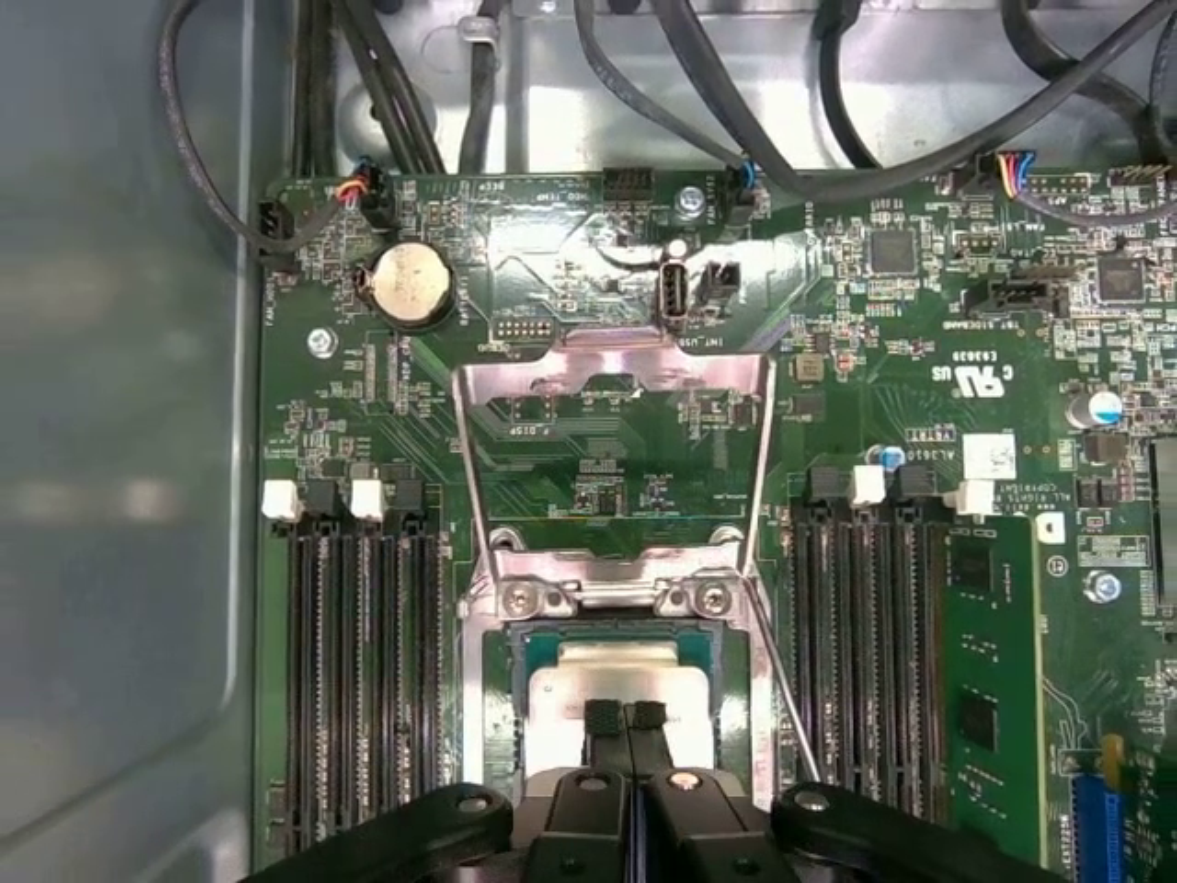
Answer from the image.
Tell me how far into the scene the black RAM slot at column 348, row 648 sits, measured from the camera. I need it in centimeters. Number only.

17.9

